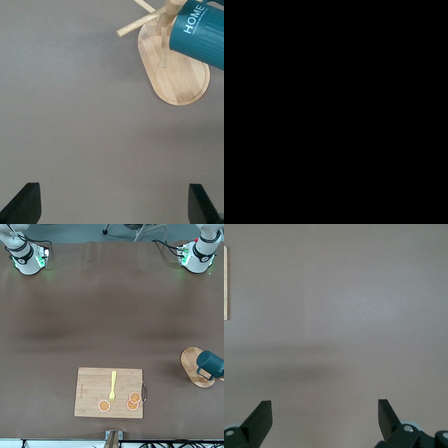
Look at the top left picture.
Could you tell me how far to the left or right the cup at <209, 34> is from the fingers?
11.9 centimetres right

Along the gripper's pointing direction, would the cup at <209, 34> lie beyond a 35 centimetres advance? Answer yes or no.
no

